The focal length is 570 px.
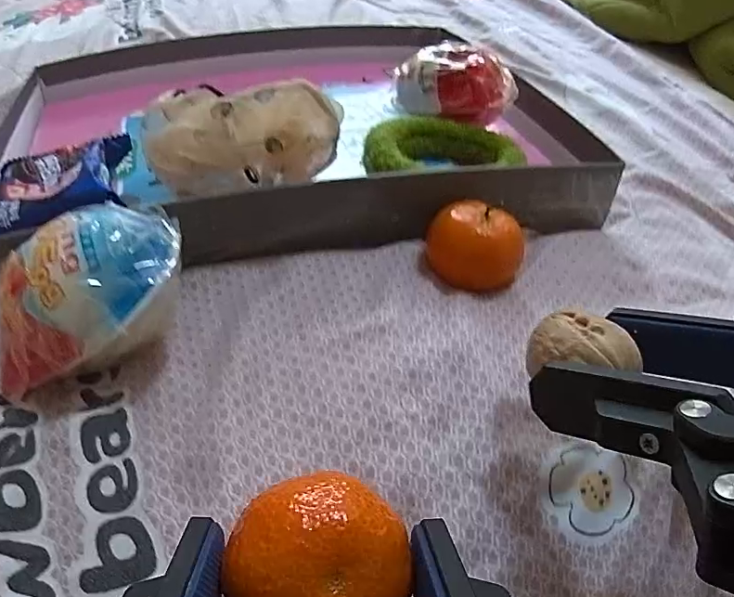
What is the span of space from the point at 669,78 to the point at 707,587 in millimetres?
541

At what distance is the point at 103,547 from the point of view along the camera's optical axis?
0.431 ft

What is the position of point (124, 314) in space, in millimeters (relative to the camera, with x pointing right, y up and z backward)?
(-71, -3, -158)

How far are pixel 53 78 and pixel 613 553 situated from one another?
0.416 metres

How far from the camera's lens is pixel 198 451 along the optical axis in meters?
0.156

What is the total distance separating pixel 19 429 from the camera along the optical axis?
15.5 cm

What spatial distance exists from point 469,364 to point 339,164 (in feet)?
0.463

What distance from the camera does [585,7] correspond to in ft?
2.100

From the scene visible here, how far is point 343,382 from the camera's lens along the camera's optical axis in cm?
17.8

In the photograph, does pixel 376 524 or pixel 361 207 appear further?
pixel 361 207

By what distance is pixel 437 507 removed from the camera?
0.151 meters

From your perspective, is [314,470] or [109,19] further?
[109,19]

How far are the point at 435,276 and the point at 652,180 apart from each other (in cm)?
18.3

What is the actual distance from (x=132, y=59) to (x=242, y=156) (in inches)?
8.35

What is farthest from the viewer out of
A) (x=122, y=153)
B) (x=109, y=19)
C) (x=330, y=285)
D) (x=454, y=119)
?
(x=109, y=19)

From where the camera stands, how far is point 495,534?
0.480ft

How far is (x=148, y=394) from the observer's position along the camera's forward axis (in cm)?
17.1

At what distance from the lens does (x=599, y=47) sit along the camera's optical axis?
0.519 m

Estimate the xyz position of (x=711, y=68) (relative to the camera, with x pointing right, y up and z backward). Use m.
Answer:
(0.426, 0.300, -0.578)

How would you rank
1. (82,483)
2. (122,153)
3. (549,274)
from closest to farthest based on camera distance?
(82,483) → (549,274) → (122,153)

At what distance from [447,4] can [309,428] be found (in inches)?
21.56

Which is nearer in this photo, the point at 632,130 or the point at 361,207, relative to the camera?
the point at 361,207

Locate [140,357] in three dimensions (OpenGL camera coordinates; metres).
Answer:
(-0.076, -0.019, -0.182)
